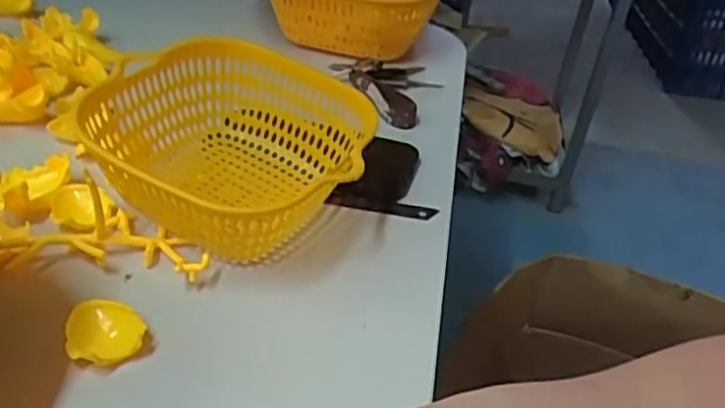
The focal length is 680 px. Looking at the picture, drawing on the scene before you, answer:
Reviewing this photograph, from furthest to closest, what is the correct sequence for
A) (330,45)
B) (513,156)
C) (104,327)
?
(513,156) → (330,45) → (104,327)

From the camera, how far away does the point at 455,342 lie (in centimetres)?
107.4

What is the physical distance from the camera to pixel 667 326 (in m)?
1.01

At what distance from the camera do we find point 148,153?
0.47 metres

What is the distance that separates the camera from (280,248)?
449mm

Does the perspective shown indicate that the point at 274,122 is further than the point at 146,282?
Yes

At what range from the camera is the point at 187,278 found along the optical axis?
16.05 inches

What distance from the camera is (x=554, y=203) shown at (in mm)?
1908

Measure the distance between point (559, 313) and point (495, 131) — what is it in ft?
2.49

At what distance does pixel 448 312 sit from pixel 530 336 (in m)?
0.13

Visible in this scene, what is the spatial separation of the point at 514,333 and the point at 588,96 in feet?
3.95

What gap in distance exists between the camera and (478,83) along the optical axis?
1.85 m

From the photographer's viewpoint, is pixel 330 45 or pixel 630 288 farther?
pixel 630 288

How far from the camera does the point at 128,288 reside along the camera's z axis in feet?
1.33

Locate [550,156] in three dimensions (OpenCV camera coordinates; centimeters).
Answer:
(49.1, -12.4, 177.3)

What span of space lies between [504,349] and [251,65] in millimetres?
734

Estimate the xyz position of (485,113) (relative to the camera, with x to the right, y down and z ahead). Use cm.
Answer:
(31.0, -22.9, 171.1)

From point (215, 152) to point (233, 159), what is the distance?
0.048ft

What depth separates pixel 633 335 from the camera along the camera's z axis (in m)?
1.03

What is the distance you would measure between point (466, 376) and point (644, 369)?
0.78 meters

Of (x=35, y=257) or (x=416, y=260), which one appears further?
(x=416, y=260)

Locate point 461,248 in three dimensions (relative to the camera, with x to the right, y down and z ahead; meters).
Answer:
(0.268, 0.121, 1.842)

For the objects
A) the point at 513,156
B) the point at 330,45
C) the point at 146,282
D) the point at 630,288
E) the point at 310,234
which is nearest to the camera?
the point at 146,282
